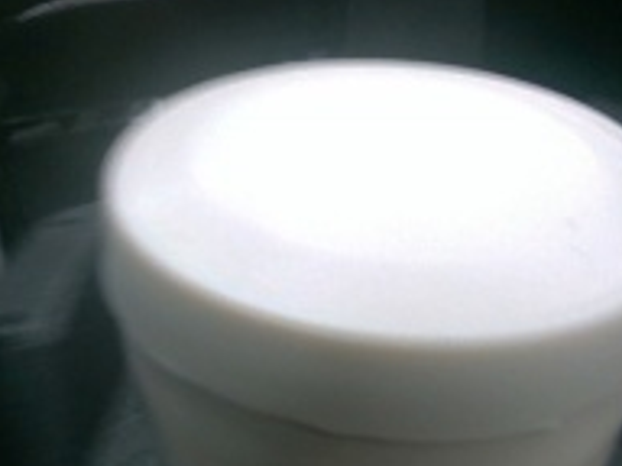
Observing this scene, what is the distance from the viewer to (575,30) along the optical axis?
3.698 ft

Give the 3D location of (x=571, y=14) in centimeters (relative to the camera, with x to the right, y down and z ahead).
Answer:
(41.1, -34.5, 112.1)

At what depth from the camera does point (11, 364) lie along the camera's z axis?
0.243 feet

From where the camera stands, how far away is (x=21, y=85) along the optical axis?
82.5cm

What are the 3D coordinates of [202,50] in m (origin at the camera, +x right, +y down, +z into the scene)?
(-0.137, -0.230, 0.887)

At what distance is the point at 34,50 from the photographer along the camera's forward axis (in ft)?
2.576

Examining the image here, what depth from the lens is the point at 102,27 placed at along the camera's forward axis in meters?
0.792

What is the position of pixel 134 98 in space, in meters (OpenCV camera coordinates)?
(-0.231, -0.176, 0.919)

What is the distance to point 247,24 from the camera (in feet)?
2.887

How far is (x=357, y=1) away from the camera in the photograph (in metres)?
1.193

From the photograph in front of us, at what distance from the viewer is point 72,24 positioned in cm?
77.3

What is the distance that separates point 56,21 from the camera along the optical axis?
0.760 meters
